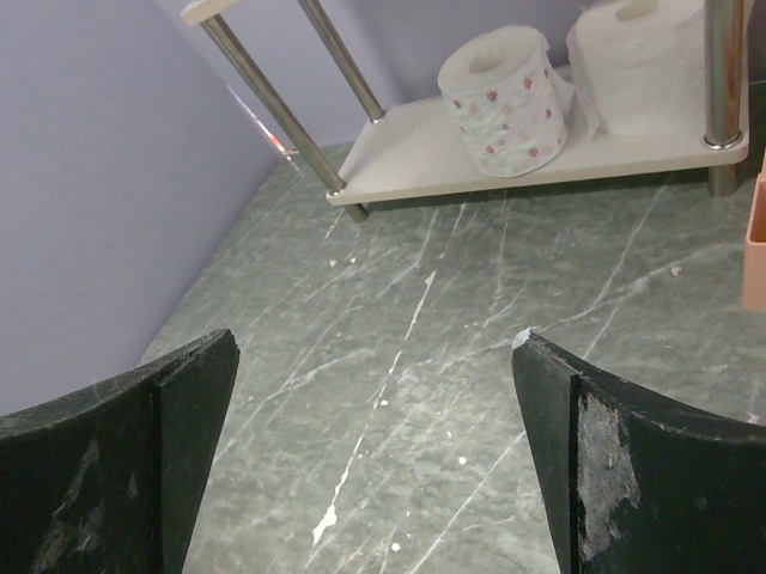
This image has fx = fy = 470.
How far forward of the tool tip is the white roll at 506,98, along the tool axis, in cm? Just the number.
34.0
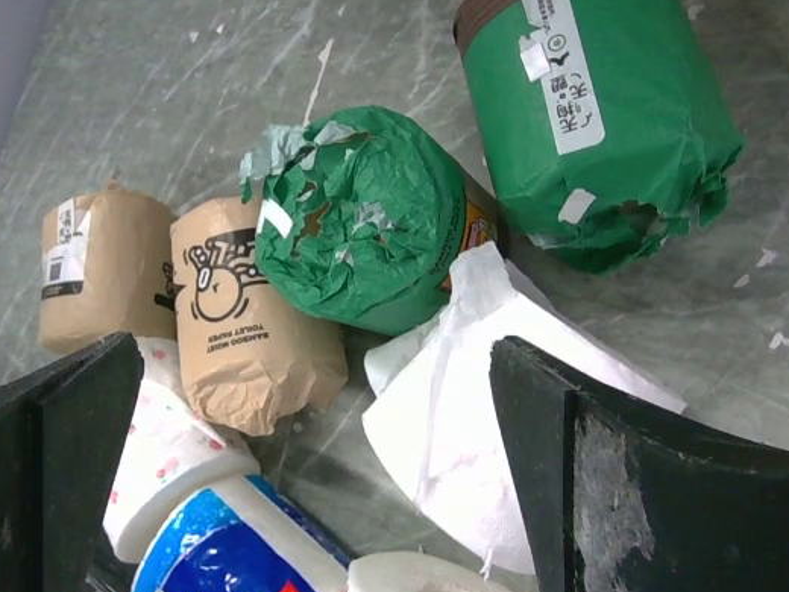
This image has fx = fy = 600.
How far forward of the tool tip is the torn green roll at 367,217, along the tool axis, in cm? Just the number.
11.4
